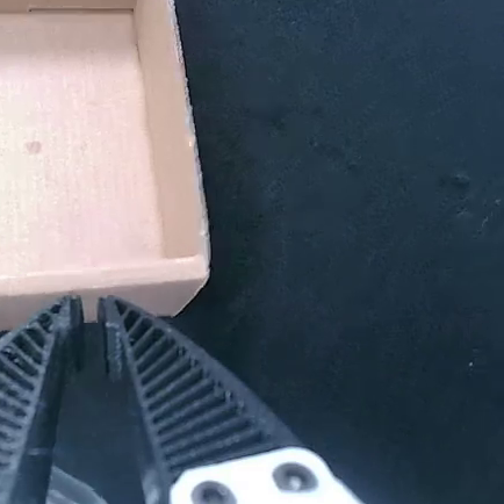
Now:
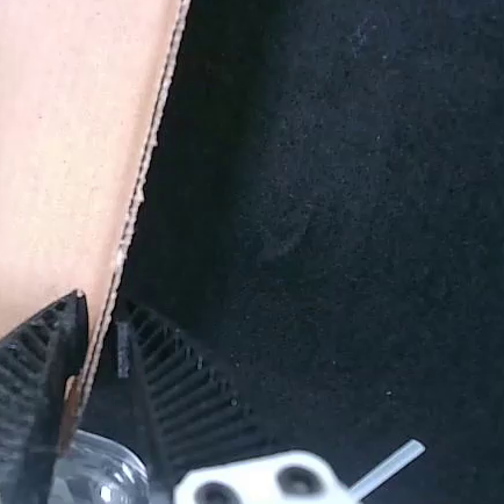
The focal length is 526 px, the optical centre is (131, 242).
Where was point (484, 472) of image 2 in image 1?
out of view
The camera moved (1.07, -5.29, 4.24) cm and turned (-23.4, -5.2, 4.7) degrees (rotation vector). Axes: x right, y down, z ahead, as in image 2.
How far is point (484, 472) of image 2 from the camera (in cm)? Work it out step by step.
Match in image 1: out of view, so can't triangulate
Depth ≈ 15.3 cm
